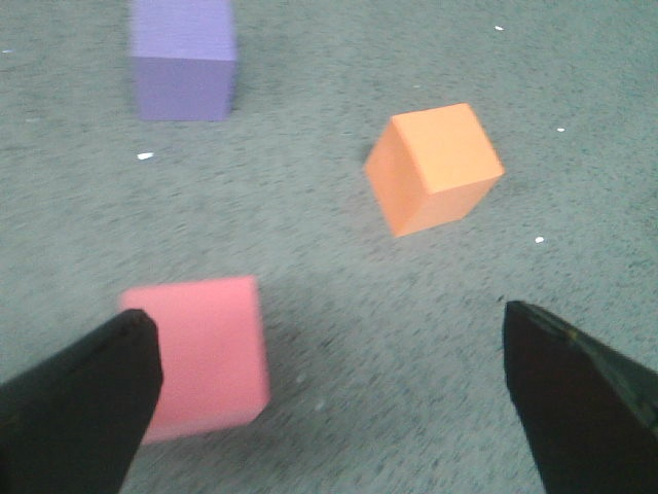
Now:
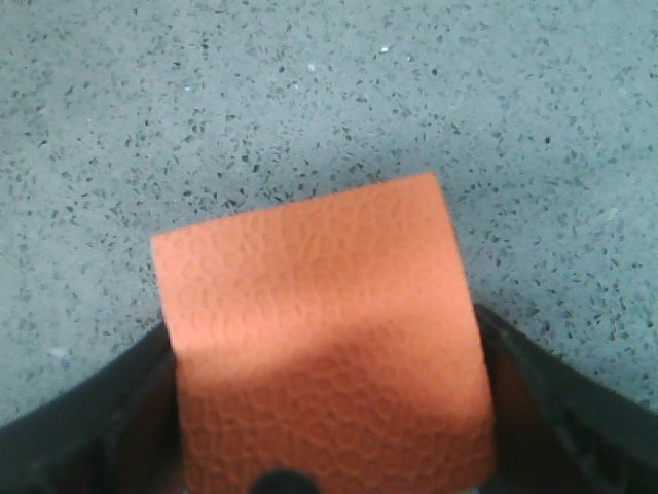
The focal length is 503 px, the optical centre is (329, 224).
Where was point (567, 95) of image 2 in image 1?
[488, 111]
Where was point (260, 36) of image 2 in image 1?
[365, 76]
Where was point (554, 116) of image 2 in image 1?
[484, 118]
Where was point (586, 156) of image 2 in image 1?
[498, 133]
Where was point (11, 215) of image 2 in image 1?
[276, 133]
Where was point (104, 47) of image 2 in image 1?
[300, 73]
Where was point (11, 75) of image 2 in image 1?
[262, 79]
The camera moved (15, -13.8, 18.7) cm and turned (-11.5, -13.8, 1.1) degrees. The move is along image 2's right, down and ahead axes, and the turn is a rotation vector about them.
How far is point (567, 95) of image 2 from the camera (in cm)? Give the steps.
Match in image 1: (488, 111)
Lens distortion: small
Corrected for the turn = (488, 111) rotated by (11.5, 13.8, -1.1) degrees = (651, -29)
Parallax in y = -29 − 95 = -124 px
Pixels from centre = -29 − 224 = -253 px
Depth = (focal length × move down − pixels from centre × move ahead) ÷ parallax = (503 × (-13.8) − (-253) × 18.7) ÷ (-124) = (-6941.4 − (-4731.1)) ÷ (-124) = -2210.3 ÷ (-124) = 17.8 cm
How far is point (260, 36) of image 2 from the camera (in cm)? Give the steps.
Match in image 1: (365, 76)
Lens distortion: small
Corrected for the turn = (365, 76) rotated by (11.5, 13.8, -1.1) degrees = (496, -56)
Parallax in x = 496 − 260 = 236 px
Pixels from centre = 496 − 329 = 167 px
Depth = (focal length × move right − pixels from centre × move ahead) ÷ parallax = (503 × 15 − 167 × 18.7) ÷ 236 = (7545 − 3122.9) ÷ 236 = 4422.1 ÷ 236 = 18.7 cm
